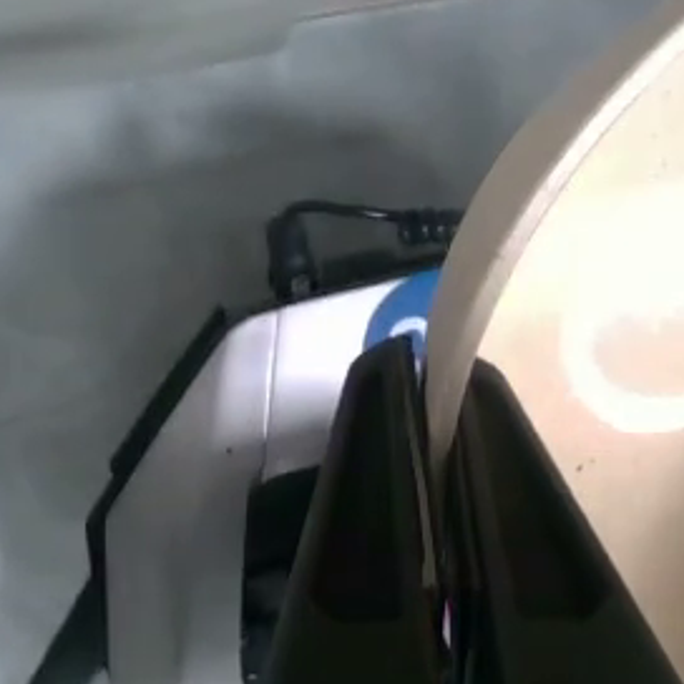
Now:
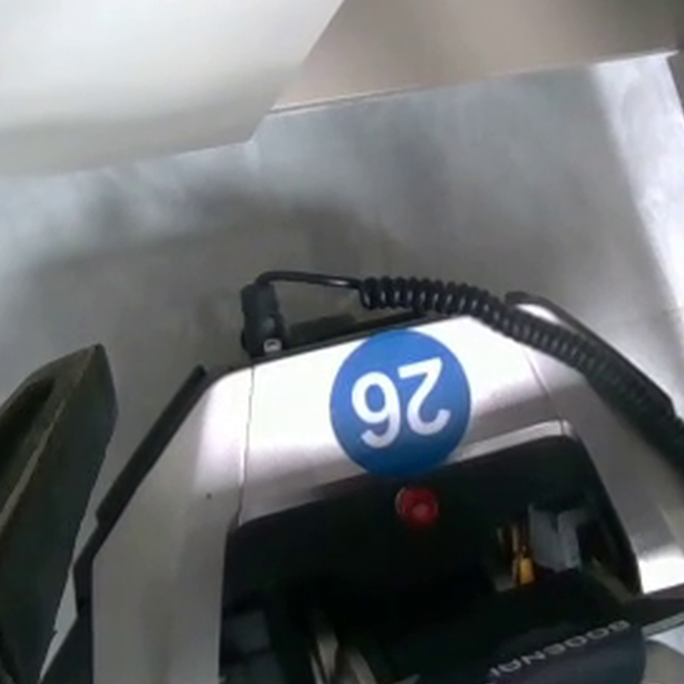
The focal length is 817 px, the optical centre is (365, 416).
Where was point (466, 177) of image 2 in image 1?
[516, 95]
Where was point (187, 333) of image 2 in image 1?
[210, 266]
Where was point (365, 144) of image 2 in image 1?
[406, 58]
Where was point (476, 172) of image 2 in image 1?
[527, 90]
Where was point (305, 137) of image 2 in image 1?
[339, 50]
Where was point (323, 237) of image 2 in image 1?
[358, 162]
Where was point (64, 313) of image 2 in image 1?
[80, 244]
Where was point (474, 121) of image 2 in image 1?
[526, 32]
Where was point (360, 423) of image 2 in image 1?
hidden
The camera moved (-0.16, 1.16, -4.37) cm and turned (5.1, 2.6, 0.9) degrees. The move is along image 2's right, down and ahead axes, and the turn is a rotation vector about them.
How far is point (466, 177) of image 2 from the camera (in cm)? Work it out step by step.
Same point in image 1: (516, 95)
Lens distortion: small
Corrected for the turn = (516, 95) rotated by (-5.1, -2.6, -0.9) degrees = (470, 176)
Parallax in x = 470 - 466 = 4 px, too small to triangulate
Depth by eye ~ 75.8 cm
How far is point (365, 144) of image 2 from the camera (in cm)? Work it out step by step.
Same point in image 1: (406, 58)
Lens distortion: small
Corrected for the turn = (406, 58) rotated by (-5.1, -2.6, -0.9) degrees = (363, 142)
Parallax in x = 363 - 365 = -2 px, too small to triangulate
Depth by eye ~ 72.6 cm
